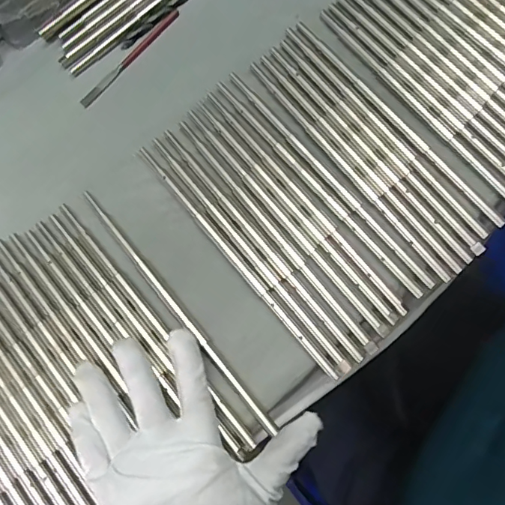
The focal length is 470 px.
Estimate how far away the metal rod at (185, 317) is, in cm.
31.3
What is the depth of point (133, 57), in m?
0.366
